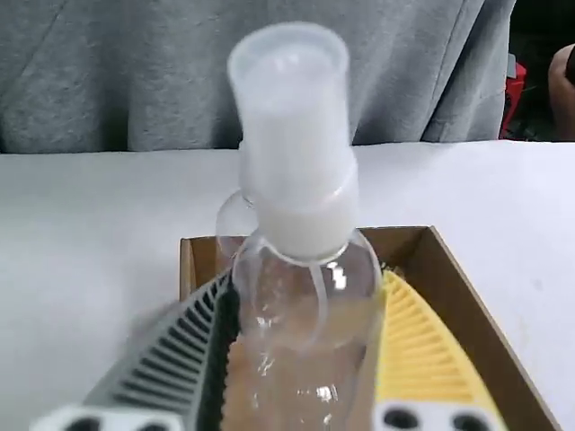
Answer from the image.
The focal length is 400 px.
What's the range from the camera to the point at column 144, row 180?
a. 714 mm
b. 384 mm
b
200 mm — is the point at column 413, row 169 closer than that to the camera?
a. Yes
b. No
b
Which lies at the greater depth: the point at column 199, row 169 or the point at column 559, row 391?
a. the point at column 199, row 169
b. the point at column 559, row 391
a
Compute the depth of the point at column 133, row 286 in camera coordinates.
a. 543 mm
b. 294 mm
b
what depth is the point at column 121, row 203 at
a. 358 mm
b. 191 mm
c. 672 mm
a
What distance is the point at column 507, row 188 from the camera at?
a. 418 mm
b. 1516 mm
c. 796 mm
a
